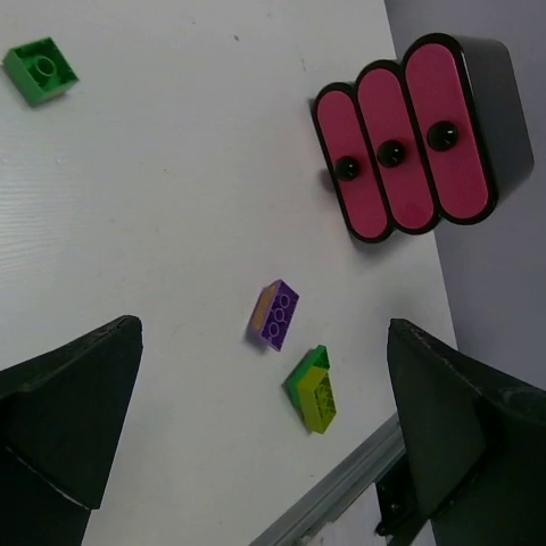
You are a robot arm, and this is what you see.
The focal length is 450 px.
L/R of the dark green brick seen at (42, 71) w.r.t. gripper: left
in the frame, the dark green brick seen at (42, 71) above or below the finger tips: above
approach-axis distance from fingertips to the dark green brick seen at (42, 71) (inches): 8.5
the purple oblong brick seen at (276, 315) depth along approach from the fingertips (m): 0.162
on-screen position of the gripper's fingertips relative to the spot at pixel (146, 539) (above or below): above
